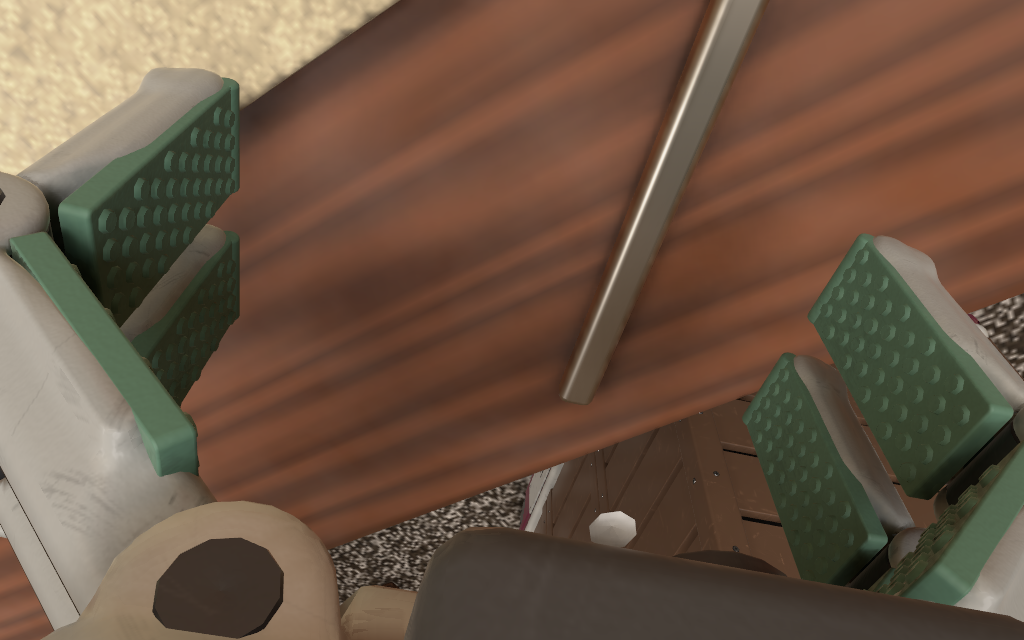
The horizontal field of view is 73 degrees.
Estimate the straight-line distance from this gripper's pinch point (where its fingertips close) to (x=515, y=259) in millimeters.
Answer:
53

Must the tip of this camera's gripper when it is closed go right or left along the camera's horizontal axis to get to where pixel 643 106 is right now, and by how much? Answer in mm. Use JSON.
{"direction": "right", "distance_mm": 27}

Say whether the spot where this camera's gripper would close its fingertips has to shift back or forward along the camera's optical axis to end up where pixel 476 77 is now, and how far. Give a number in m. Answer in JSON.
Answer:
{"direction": "forward", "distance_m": 0.022}

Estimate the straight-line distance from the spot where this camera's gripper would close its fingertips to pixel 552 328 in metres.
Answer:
0.07

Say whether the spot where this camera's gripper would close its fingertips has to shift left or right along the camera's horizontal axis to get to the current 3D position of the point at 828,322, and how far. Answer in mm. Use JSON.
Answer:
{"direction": "right", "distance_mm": 57}

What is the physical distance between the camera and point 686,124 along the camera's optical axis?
0.510 feet

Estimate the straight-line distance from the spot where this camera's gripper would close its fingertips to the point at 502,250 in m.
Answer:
0.05

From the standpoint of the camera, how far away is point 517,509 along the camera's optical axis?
4.863ft

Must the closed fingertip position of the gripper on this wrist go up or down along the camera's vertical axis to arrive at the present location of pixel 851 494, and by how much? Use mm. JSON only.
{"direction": "down", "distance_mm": 38}

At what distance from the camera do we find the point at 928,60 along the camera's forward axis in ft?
0.50

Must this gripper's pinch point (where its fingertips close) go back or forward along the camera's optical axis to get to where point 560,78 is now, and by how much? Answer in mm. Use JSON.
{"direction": "forward", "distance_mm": 22}

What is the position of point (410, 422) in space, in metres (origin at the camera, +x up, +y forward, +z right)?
(-0.034, 0.229, -0.034)

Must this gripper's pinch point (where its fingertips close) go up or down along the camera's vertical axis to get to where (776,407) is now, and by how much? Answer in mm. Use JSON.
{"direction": "down", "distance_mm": 27}

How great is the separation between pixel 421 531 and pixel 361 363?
141.4 centimetres

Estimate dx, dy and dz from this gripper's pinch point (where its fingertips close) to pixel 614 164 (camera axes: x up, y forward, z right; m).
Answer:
(0.030, 0.035, 0.022)

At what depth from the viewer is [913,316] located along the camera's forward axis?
0.11m

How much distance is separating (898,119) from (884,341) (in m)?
0.07

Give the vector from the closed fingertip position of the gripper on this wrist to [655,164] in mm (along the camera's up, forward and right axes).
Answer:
(28, 27, 30)

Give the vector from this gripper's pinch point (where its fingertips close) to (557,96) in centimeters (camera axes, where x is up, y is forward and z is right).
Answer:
(4.3, 2.5, 0.7)

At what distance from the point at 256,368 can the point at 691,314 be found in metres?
0.13
